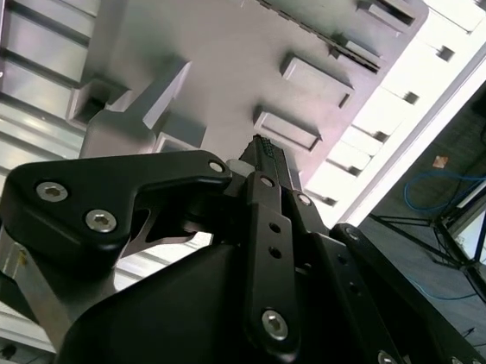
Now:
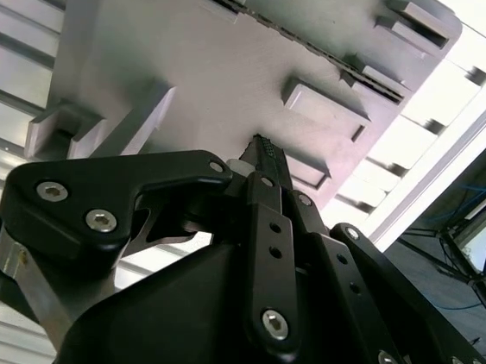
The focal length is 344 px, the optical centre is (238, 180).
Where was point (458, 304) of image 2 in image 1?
[453, 294]
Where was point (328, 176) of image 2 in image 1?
[320, 139]
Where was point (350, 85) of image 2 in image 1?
[336, 58]
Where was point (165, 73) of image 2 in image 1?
[182, 50]
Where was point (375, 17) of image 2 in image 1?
[357, 2]
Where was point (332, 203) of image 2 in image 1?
[324, 165]
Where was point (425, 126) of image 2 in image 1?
[403, 97]
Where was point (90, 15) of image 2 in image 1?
[121, 0]
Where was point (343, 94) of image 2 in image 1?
[332, 67]
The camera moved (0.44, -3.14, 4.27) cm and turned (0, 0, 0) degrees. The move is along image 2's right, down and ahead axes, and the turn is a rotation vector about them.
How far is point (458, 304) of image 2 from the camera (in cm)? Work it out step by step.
In image 1: (453, 294)
Lens distortion: small
Corrected for the turn = (453, 294) rotated by (0, 0, 0) degrees = (453, 294)
Parallax in y = 294 - 304 = -10 px
Pixels from centre = 294 - 180 = 114 px
Depth = (focal length * move down - pixels from centre * move ahead) / parallax = (344 * (-3.14) - 114 * 4.27) / (-10) = (-1080.16 - 486.78) / (-10) = -1566.94 / (-10) = 156.7 cm
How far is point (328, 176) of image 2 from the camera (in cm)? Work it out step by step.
In image 1: (320, 139)
Lens distortion: small
Corrected for the turn = (320, 139) rotated by (0, 0, 0) degrees = (320, 139)
Parallax in y = 139 - 176 = -37 px
Pixels from centre = 139 - 180 = -41 px
Depth = (focal length * move down - pixels from centre * move ahead) / parallax = (344 * (-3.14) - (-41) * 4.27) / (-37) = (-1080.16 - (-175.07)) / (-37) = -905.09 / (-37) = 24.5 cm
